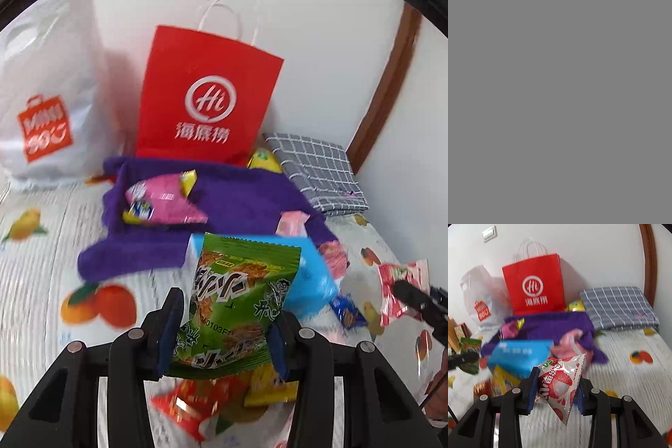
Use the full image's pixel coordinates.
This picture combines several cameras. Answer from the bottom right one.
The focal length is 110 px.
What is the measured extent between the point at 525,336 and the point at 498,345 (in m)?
0.133

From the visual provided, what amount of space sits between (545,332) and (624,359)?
0.878 ft

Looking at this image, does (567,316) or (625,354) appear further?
(567,316)

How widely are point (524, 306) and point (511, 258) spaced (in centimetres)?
26.8

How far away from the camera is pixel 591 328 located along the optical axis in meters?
0.306

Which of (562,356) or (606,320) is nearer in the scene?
(562,356)

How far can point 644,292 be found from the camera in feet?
1.459

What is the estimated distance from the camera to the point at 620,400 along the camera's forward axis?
67 mm

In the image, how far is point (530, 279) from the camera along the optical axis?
0.374 meters

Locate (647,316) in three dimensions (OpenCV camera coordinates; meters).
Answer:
(0.376, -0.090, 0.355)

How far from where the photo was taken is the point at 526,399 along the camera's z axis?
68 millimetres

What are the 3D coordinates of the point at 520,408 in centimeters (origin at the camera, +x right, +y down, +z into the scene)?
(-2.8, 5.1, 6.1)

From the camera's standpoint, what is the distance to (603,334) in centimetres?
33.7

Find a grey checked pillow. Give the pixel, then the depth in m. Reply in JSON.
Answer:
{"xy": [618, 306], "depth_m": 0.405}

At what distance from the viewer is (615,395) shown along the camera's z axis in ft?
0.576

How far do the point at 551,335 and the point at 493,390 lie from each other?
250 millimetres

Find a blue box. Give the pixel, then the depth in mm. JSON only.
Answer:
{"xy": [519, 356], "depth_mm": 216}

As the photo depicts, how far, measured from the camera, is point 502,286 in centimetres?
46.4
